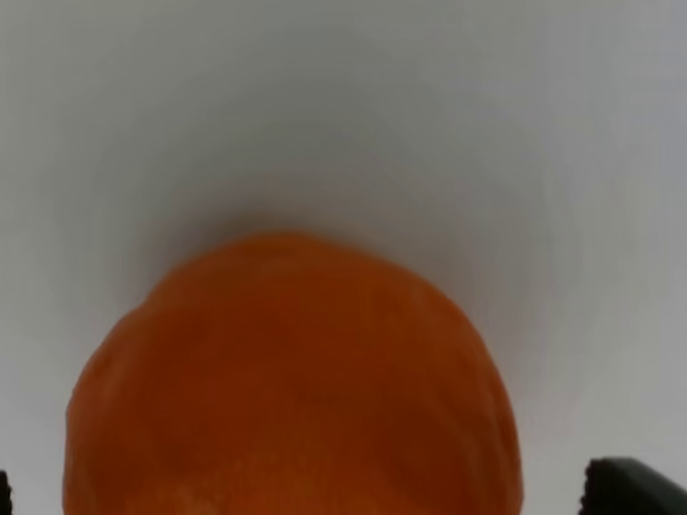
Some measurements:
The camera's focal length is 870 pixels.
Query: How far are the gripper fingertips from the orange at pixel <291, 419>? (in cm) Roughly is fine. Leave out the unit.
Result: 1
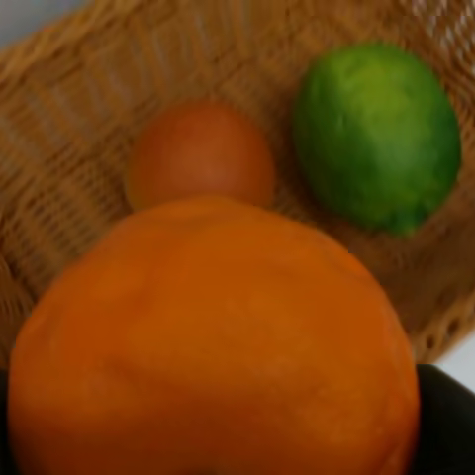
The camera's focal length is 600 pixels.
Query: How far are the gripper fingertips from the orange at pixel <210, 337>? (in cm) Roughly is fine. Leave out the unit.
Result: 4
